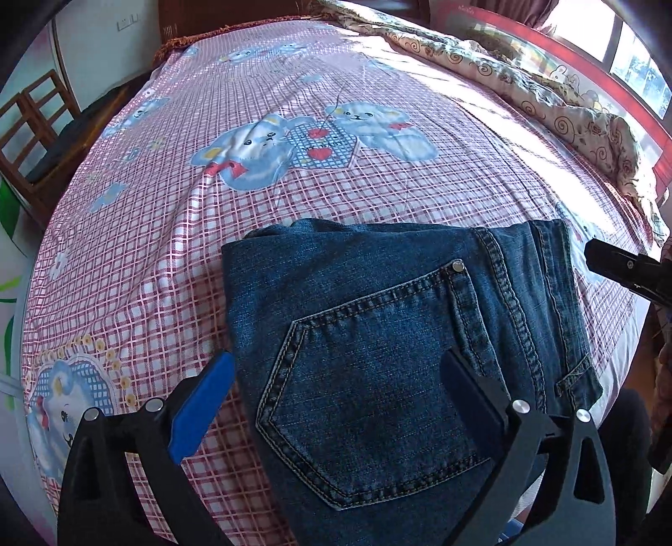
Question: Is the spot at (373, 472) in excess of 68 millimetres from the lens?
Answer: Yep.

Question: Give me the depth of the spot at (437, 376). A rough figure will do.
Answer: 117 millimetres.

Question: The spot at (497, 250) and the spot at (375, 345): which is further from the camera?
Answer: The spot at (497, 250).

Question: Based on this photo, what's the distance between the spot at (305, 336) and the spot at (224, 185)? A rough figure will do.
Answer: 178 millimetres.

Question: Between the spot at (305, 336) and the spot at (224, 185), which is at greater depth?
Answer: The spot at (224, 185).

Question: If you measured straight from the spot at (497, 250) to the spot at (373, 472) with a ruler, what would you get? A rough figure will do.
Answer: 151 millimetres.

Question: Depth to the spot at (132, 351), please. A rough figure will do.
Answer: 141 millimetres.

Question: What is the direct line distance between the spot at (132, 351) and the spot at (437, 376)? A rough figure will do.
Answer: 201 millimetres.

